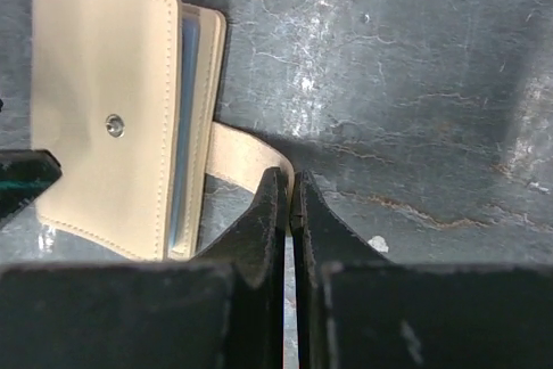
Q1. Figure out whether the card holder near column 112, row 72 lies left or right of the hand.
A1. left

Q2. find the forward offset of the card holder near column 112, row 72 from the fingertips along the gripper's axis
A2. 3.7 cm

